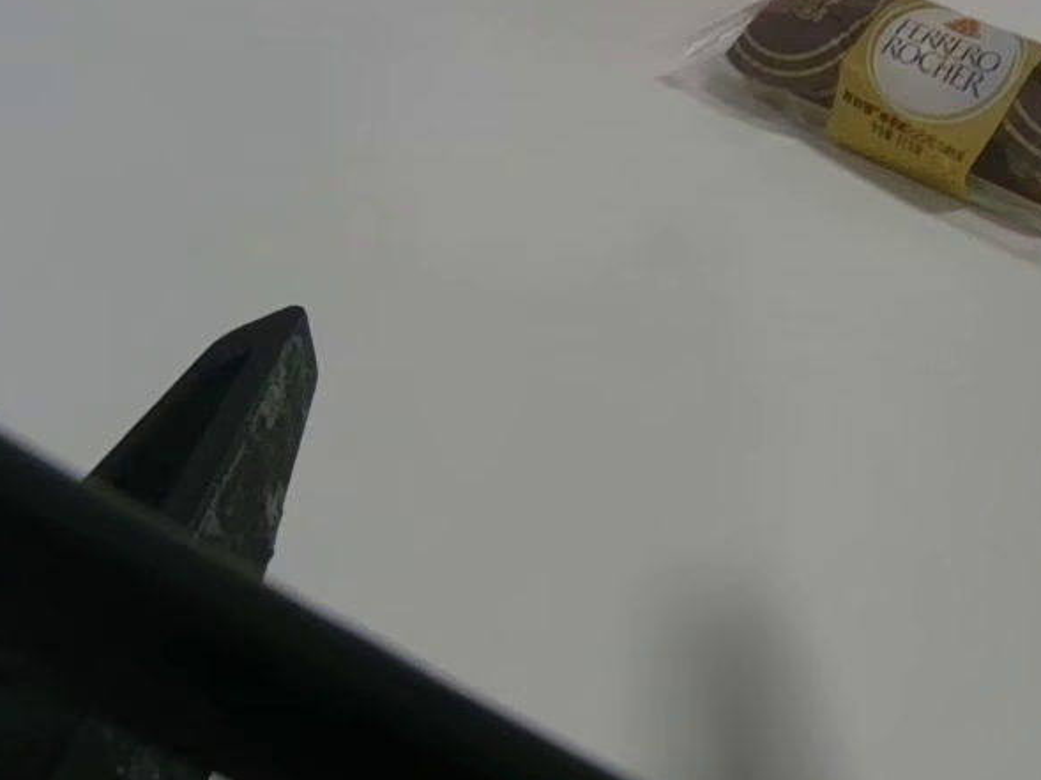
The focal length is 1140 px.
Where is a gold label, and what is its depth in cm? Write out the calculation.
Pixel: (934, 71)
Opposite edges: (891, 169), (964, 15)
Size in the image = √((964 - 891)² + (169 - 15)²) = 170 px
Actual size ≈ 4.0 cm
Distance from the camera = focal length · actual size / size in the image = 1140 · 4.0 / 170 = 26.8 cm
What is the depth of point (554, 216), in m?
0.282
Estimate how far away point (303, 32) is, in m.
0.347
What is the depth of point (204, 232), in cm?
28.3
